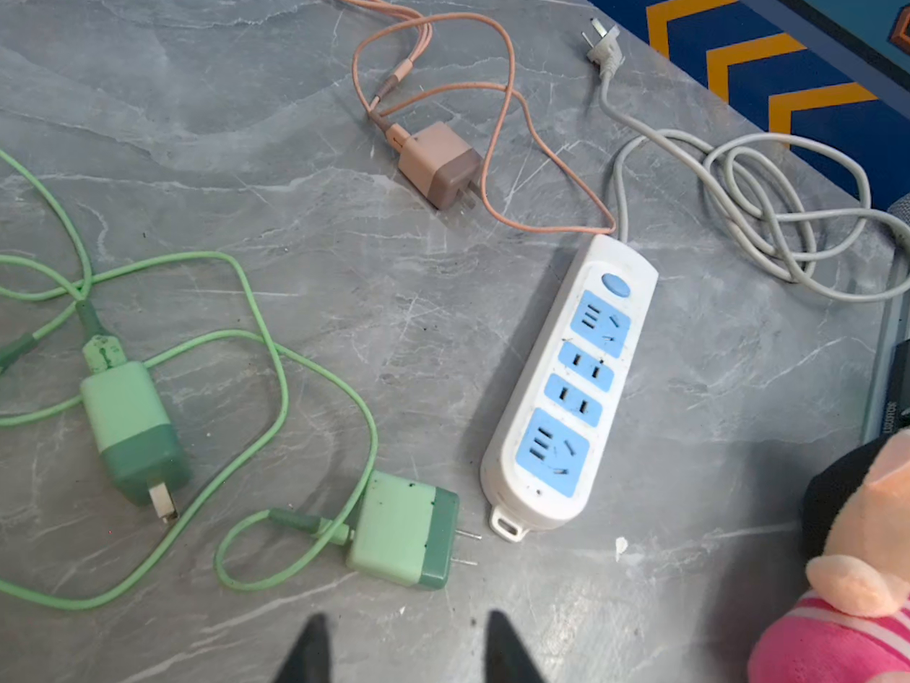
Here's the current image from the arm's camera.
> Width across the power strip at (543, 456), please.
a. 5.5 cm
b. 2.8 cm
a.
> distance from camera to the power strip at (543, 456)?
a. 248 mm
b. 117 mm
a.
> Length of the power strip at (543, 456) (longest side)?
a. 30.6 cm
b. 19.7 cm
b.
